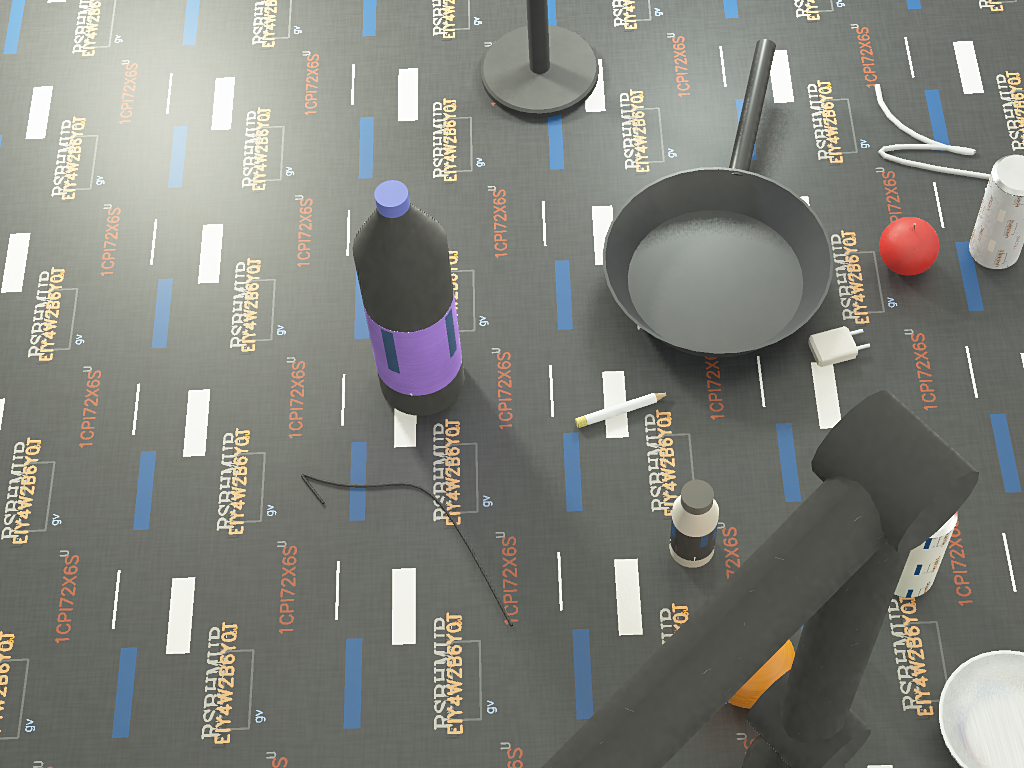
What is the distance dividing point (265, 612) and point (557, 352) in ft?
1.332

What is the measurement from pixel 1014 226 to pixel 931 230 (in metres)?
0.084

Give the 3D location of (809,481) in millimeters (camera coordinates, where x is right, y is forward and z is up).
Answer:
(295, 1694, -97)

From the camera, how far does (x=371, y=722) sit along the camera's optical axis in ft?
5.189

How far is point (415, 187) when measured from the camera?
6.267ft

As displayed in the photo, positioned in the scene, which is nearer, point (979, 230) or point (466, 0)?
point (979, 230)

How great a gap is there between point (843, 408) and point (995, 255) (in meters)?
0.240

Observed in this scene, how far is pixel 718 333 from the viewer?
178.6cm

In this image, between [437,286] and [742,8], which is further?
[742,8]

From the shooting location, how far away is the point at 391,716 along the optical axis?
1584 millimetres

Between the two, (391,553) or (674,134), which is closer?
(391,553)

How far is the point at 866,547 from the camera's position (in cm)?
103.7

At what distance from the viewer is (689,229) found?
1858 millimetres

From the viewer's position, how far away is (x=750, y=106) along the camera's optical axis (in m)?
1.874

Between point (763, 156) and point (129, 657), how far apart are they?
87.3 cm

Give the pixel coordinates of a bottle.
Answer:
(409, 303)

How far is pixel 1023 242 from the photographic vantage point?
5.878 ft

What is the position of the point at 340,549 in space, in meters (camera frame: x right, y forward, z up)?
(-0.168, 1.677, -0.162)
